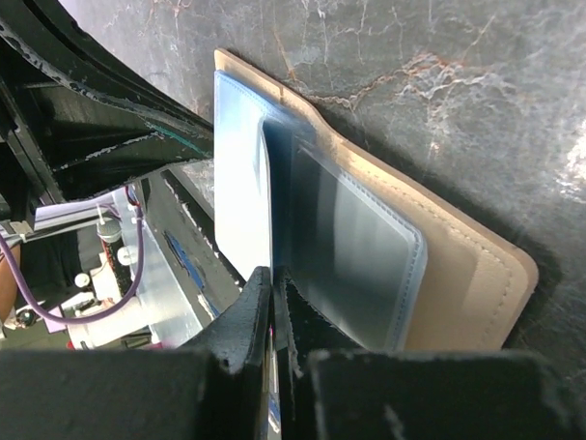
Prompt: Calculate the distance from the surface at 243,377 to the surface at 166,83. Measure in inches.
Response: 10.8 in

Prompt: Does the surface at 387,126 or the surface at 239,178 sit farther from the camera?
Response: The surface at 239,178

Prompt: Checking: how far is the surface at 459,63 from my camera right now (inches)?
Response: 3.4 in

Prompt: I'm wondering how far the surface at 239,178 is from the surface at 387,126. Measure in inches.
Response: 3.5 in

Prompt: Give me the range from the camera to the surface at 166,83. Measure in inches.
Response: 11.1 in

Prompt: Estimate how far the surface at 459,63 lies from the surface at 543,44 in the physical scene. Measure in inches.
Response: 0.7 in

